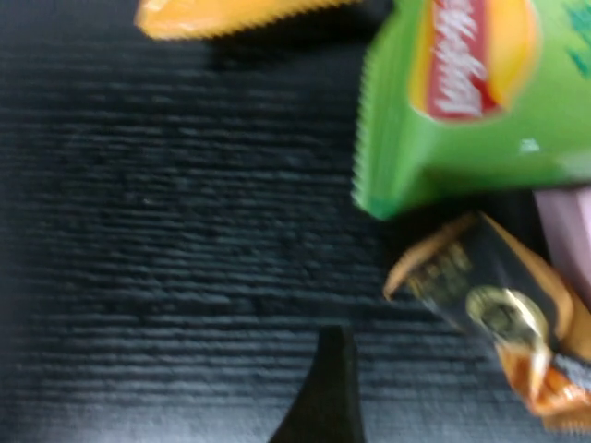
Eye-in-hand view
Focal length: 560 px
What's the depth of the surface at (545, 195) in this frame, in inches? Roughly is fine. 7 inches
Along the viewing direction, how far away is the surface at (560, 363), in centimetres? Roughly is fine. 14 centimetres
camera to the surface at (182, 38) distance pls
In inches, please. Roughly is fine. 7 inches
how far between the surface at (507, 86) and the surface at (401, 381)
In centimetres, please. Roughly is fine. 10 centimetres
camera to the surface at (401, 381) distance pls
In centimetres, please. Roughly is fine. 19 centimetres
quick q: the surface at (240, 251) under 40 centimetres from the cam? yep
